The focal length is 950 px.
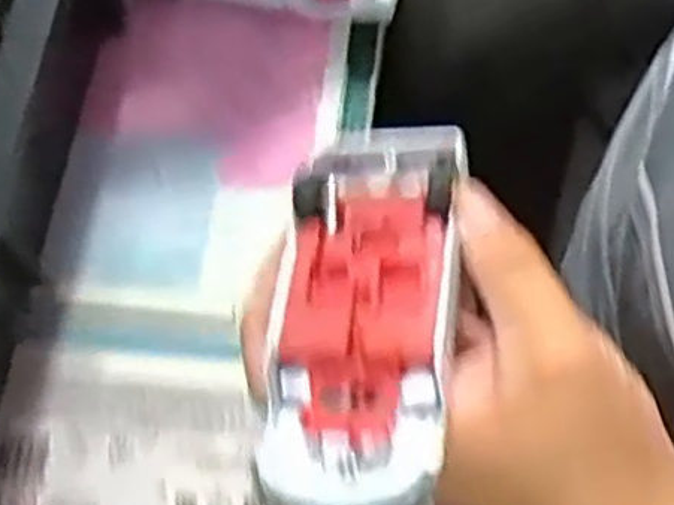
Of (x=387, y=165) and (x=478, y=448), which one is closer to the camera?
(x=478, y=448)

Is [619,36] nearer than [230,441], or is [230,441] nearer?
[230,441]

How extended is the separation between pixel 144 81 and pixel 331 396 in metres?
0.21

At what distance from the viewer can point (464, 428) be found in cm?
26.7

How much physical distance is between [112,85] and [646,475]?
28.4 centimetres

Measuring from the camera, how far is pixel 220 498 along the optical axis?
36.3 cm

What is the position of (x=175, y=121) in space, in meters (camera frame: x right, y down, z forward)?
(-0.072, -0.059, 0.426)

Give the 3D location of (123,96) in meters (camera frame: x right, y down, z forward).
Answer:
(-0.096, -0.070, 0.428)

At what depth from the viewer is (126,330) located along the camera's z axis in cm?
39.3

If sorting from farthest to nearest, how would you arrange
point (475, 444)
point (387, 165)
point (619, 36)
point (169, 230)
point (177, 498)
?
point (619, 36)
point (169, 230)
point (177, 498)
point (387, 165)
point (475, 444)

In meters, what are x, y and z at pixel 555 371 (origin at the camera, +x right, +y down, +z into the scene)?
(0.062, 0.034, 0.266)

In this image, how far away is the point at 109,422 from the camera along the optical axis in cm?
37.8

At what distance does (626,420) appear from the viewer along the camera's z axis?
0.27m

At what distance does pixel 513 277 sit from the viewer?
0.926 feet

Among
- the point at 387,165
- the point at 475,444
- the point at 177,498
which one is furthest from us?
the point at 177,498

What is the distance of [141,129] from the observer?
423 millimetres

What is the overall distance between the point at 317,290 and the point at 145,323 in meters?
0.13

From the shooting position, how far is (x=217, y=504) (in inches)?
14.26

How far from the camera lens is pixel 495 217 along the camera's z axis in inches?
11.69

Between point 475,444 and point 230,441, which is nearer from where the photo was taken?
point 475,444

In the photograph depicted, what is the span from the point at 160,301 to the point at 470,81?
225 mm

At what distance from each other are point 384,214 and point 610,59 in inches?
10.01

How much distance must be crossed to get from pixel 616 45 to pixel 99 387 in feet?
1.08
